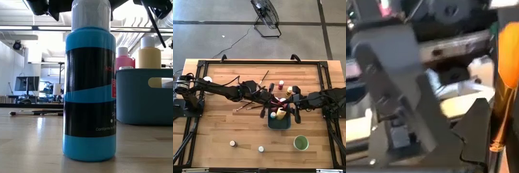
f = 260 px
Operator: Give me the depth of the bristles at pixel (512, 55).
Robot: 3.2 inches
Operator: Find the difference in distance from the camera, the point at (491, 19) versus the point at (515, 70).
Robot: 2.7 inches
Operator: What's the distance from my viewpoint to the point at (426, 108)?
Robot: 4.5 inches
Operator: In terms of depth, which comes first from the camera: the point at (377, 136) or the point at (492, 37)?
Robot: the point at (492, 37)
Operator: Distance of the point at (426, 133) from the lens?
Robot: 4.4 inches
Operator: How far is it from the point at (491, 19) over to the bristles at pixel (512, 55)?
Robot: 3.0 inches
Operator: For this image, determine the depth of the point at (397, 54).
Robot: 5.0 inches
